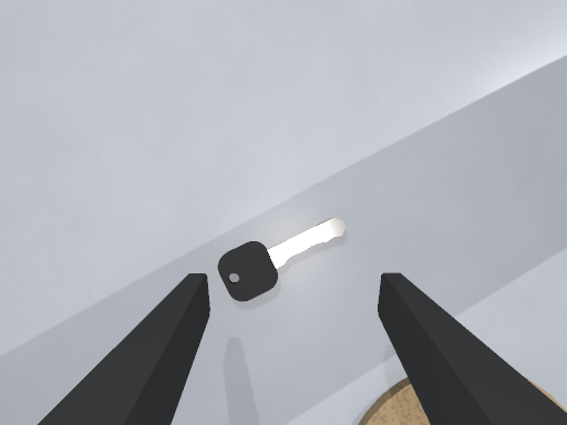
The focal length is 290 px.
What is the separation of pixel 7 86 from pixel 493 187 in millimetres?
190

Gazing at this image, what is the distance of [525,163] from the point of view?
0.117 meters

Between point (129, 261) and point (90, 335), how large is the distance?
3.1cm

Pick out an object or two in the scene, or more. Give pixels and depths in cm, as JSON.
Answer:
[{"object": "key", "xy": [266, 262], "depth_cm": 10.7}]

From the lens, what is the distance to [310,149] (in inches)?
4.40

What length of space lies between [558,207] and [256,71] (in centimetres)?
13.4

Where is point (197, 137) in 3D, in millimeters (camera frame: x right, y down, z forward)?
(-33, -29, 109)

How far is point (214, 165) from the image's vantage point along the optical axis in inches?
4.31

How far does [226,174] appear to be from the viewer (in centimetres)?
11.0

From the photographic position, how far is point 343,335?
11.2 cm

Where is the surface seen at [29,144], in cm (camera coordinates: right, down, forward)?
(-9.4, -2.5, 10.6)

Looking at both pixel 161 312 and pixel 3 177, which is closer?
pixel 161 312

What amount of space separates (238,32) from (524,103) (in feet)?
0.388

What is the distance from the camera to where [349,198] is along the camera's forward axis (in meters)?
0.112

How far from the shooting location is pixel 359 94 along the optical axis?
113 millimetres

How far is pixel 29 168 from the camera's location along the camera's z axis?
106 millimetres

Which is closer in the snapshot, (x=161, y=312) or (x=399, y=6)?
(x=161, y=312)
